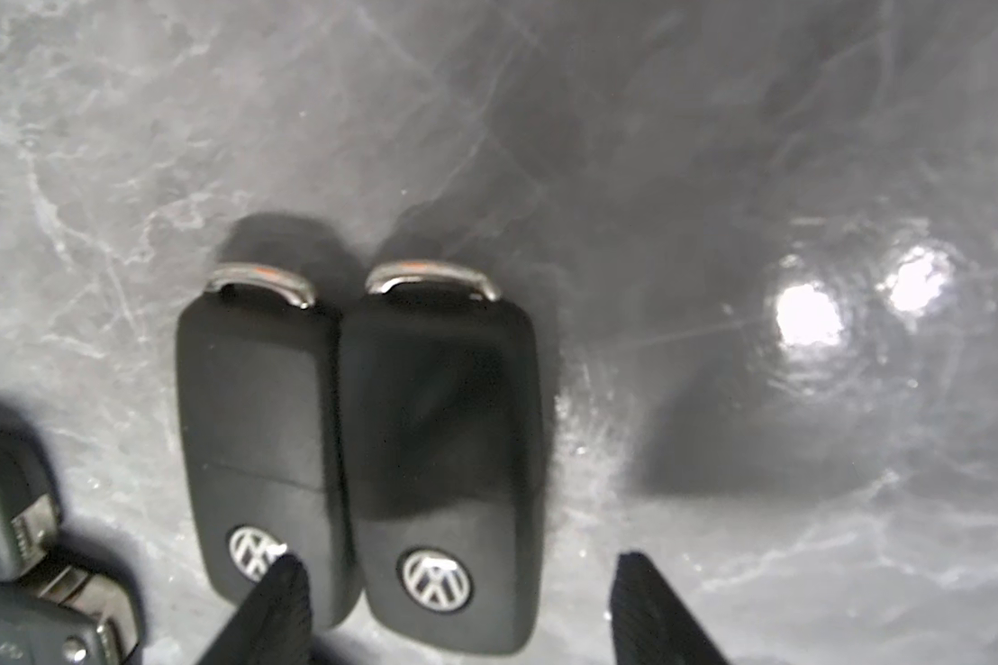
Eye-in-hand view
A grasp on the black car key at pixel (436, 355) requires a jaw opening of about 3.3 cm.
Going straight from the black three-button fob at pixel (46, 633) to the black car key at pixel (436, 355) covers 12.7 cm.
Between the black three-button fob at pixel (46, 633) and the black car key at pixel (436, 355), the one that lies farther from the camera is the black three-button fob.
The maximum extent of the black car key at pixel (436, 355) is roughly 6.4 cm.
